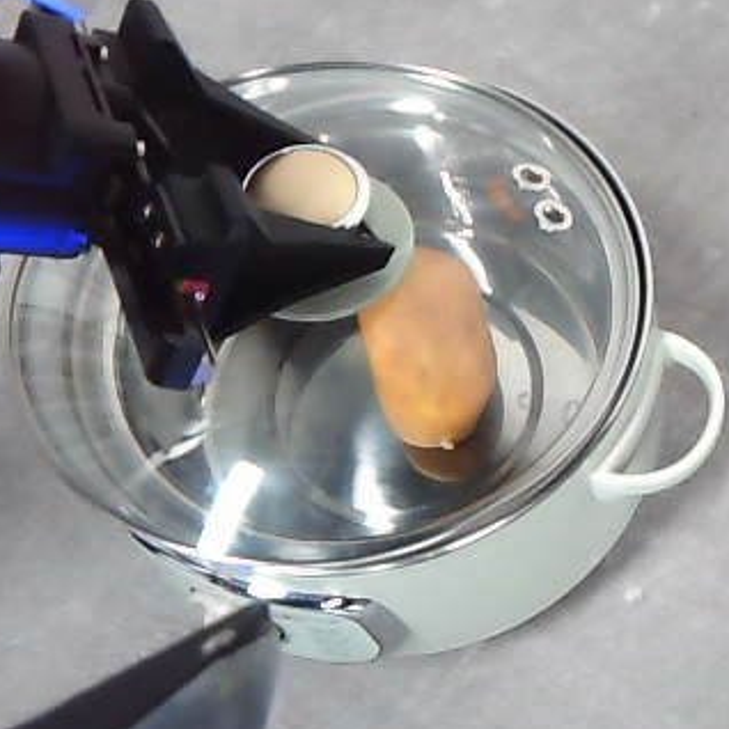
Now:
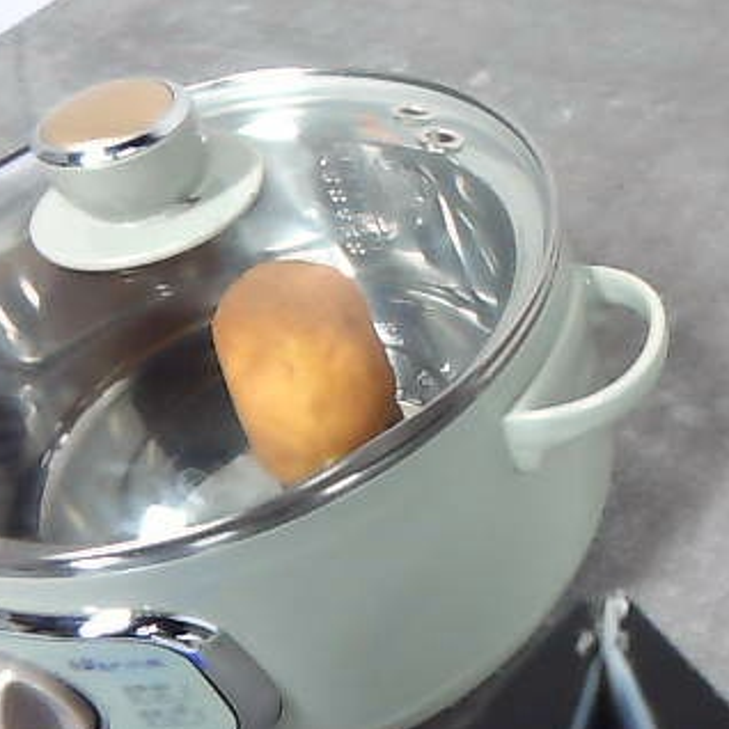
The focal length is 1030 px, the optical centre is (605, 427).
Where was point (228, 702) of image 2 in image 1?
[376, 640]
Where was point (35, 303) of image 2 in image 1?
hidden
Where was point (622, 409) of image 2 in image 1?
[682, 474]
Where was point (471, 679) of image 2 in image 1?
[537, 610]
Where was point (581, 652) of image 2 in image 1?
on the gripper
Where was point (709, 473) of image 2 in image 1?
out of view
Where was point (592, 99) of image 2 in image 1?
out of view
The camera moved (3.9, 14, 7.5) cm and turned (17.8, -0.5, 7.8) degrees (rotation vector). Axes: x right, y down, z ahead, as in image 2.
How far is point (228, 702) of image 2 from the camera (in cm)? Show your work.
Same point in image 1: (376, 640)
Lens distortion: small
Without the rotation = (376, 640) rotated by (-17.8, 0.5, -7.8) degrees = (415, 1042)
Shift in y = 1042 - 702 = 340 px
Pixels from centre = 1042 - 427 = 615 px
Depth = (focal length × move down - pixels from centre × move ahead) / shift = (1030 × 14 - 615 × 7.5) / 340 = (14420 - 4612.5) / 340 = 9807.5 / 340 = 28.8 cm
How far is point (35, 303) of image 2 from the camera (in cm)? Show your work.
Same point in image 1: hidden, so can't triangulate
Estimated depth ≈ 38.7 cm
